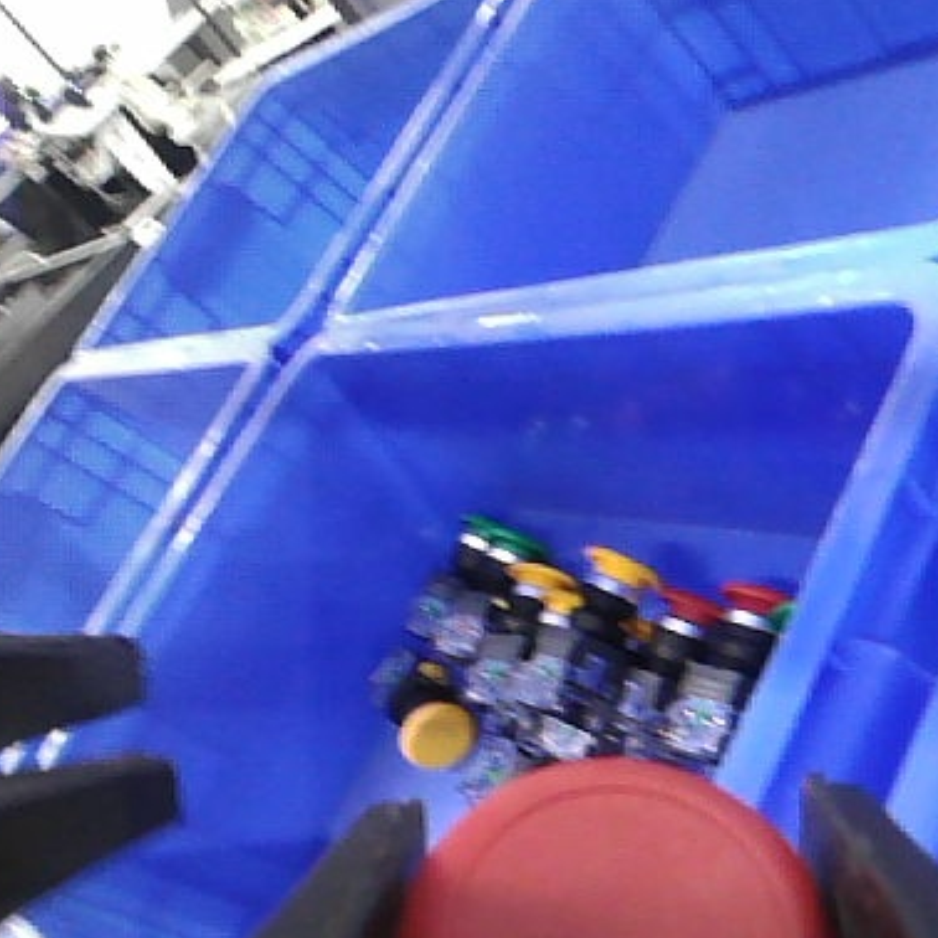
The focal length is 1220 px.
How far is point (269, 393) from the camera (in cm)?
70.1
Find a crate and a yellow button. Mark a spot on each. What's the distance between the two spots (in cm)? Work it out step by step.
Crate: at (656, 140), depth ≈ 79.2 cm
Yellow button: at (440, 730), depth ≈ 63.6 cm
Difference across the image ≈ 37.9 cm
Depth difference = 79.2 - 63.6 = 15.6 cm
Distance = √(difference across the image² + depth difference²) = √(37.9² + 15.6²) = 41.0 cm
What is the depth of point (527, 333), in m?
0.504
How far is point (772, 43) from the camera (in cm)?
76.0
